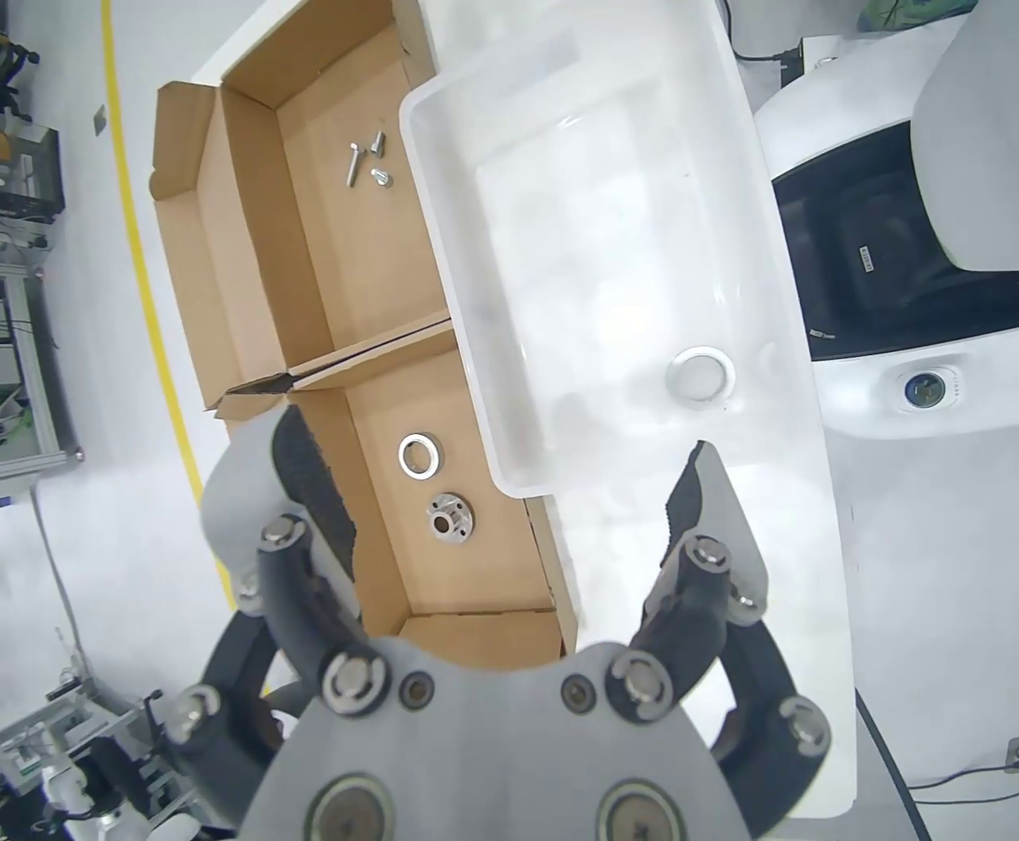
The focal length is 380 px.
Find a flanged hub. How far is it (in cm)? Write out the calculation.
Location: (449, 512)
Endpoints: (445, 492), (458, 543)
Span in pixels = sqrt((458 - 445)**2 + (543 - 492)**2) = 53 px
True span ~ 5.6 cm
Depth = focal length * true span / span in pixels = 380 * 5.6 / 53 = 40.2 cm
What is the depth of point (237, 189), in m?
0.37
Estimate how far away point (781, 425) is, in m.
0.29
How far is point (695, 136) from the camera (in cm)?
27.7
